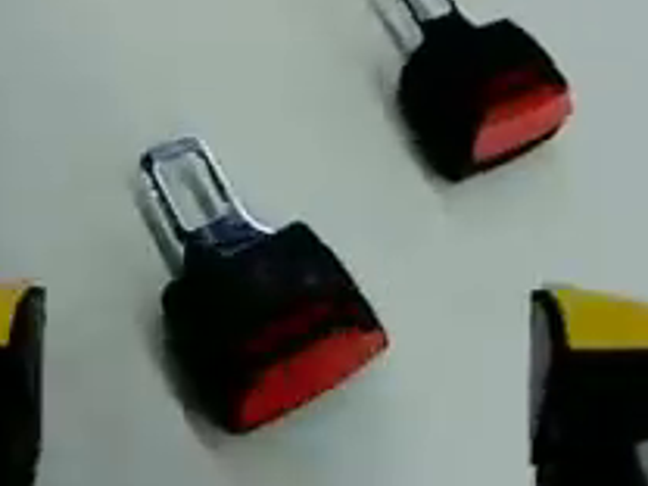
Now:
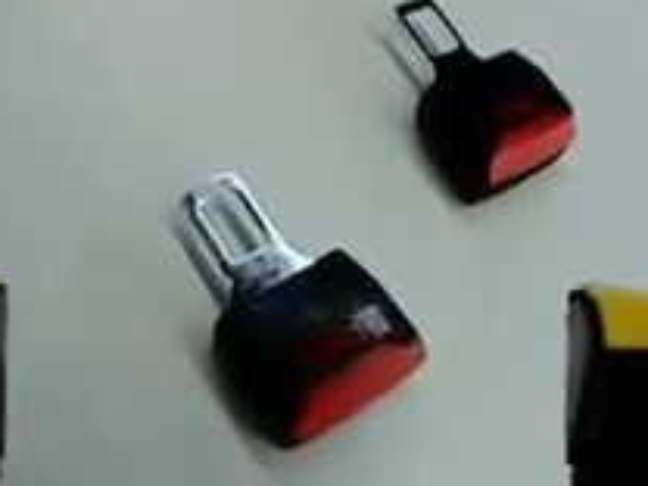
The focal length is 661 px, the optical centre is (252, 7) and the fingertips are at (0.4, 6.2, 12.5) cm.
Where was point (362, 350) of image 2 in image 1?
[320, 333]
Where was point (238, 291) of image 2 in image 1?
[191, 259]
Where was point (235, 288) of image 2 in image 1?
[188, 256]
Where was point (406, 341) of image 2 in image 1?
[367, 326]
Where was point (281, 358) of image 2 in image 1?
[234, 336]
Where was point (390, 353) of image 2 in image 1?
[350, 338]
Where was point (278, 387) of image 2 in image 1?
[228, 367]
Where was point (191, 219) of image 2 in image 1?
[149, 181]
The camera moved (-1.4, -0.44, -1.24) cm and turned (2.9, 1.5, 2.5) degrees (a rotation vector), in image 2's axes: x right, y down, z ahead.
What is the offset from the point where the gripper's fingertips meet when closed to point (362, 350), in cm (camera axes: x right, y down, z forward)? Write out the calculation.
Match in image 1: (320, 333)
Lens distortion: too large to triangulate
Depth by eye ~ 16.5 cm
Right of the camera ~ 3.1 cm
Down from the camera ~ 9.6 cm
From the fingertips = (right, down, depth) - fingertips = (3.1, 9.6, 16.5) - (0.4, 6.2, 12.5) = (2.7, 3.4, 4.0) cm
Between the fingers? no
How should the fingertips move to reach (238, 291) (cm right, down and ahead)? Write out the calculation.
Match in image 1: (191, 259)
Lens distortion: large, but it mostly cancels out here
Without the rotation = (191, 259) rotated by (-2.9, -1.5, -2.5) degrees = (184, 302)
Disparity in x = 184 - 238 = -54 px
Pixels from centre = 184 - 252 = -68 px
Depth = (focal length * move right - pixels from centre * move ahead) / disparity = (661 * (-1.4) - (-68) * (-1.24)) / (-54) = (-925.4 - 84.32) / (-54) = -1009.72 / (-54) = 18.7 cm
Right of the camera ~ -0.4 cm
Down from the camera ~ 8.6 cm
From the fingertips = (right, down, depth) - fingertips = (-0.4, 8.6, 18.7) - (0.4, 6.2, 12.5) = (-0.8, 2.4, 6.2) cm
Between the fingers? no
